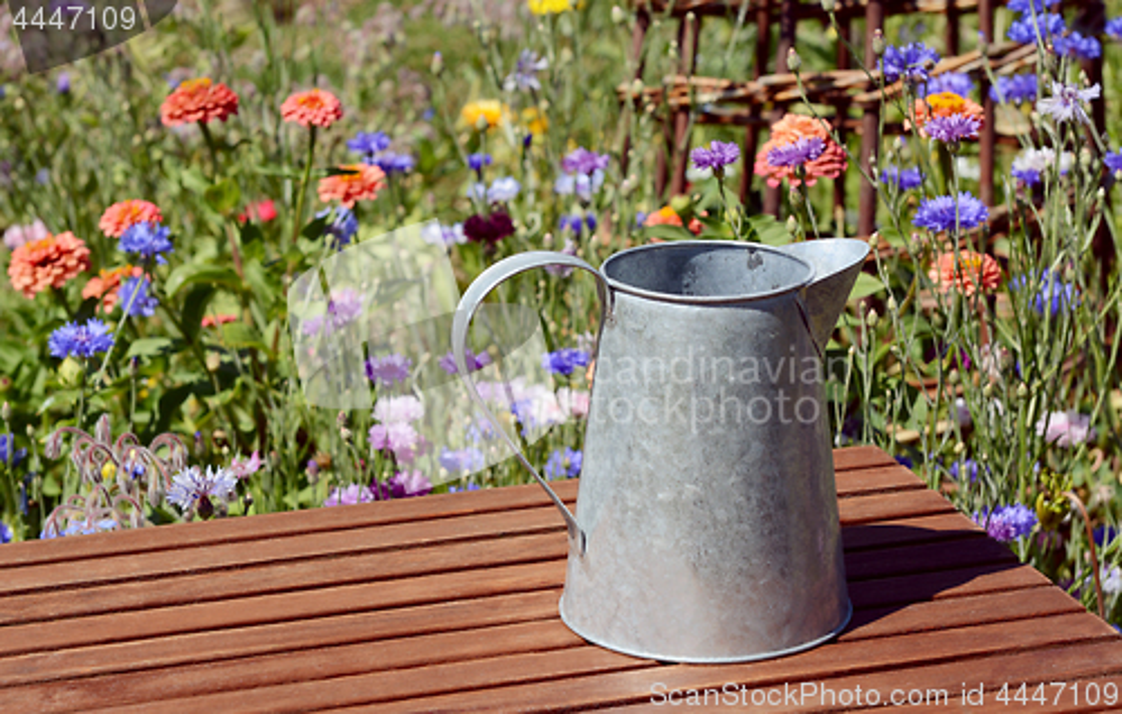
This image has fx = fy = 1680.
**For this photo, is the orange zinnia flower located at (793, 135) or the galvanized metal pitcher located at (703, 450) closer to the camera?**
galvanized metal pitcher

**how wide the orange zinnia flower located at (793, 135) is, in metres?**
0.068

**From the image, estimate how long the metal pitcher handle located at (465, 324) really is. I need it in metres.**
0.145

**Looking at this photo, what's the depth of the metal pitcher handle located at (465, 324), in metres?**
0.805

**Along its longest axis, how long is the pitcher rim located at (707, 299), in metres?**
0.103

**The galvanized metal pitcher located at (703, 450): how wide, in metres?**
0.157

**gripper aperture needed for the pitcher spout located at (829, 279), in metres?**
0.057

